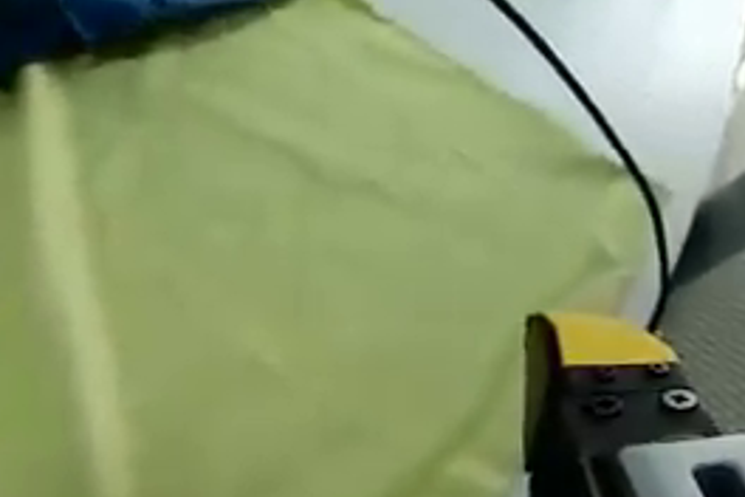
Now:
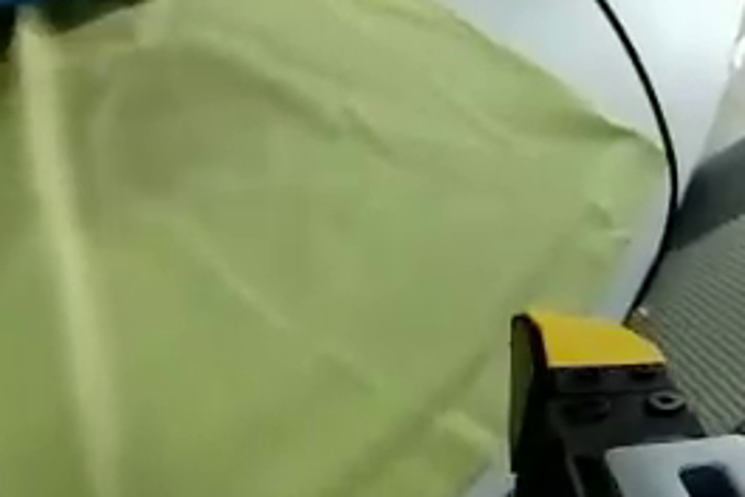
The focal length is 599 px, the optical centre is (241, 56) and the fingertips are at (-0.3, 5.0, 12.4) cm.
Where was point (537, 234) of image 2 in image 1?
[542, 276]
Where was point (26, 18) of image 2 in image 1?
[34, 69]
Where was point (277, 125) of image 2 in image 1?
[284, 175]
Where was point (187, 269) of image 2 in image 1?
[197, 318]
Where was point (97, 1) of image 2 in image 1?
[104, 55]
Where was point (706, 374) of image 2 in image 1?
[715, 402]
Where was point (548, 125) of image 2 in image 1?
[552, 167]
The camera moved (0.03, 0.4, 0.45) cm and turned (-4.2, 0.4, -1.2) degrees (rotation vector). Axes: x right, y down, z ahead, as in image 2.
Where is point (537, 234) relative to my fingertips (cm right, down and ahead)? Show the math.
In image 1: (542, 276)
Lens distortion: too large to triangulate
Estimated depth ≈ 21.2 cm
Right of the camera ≈ 11.9 cm
Down from the camera ≈ 7.2 cm
Offset = (right, down, depth) - fingertips = (11.9, 7.2, 21.2) - (-0.3, 5.0, 12.4) = (12.2, 2.2, 8.8) cm
Between the fingers? no
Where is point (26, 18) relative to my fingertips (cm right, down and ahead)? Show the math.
In image 1: (34, 69)
Lens distortion: small
With the camera's turn undone = (34, 69) rotated by (4.2, -0.4, 1.2) degrees = (29, 21)
Disparity in x = 29 - 26 = 3 px, too small to triangulate
Estimated depth ≈ 26.9 cm
Right of the camera ≈ -10.1 cm
Down from the camera ≈ -1.8 cm
Offset = (right, down, depth) - fingertips = (-10.1, -1.8, 26.9) - (-0.3, 5.0, 12.4) = (-9.8, -6.8, 14.5) cm
Between the fingers? no
